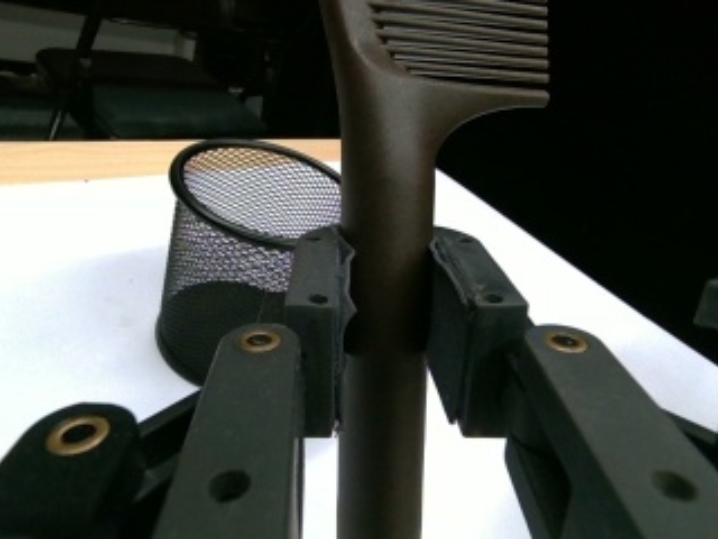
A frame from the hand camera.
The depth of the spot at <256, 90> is 1.319 m.
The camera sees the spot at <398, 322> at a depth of 0.088 m.
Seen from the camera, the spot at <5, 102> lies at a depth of 1.623 m.
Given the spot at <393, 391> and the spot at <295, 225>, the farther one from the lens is the spot at <295, 225>.
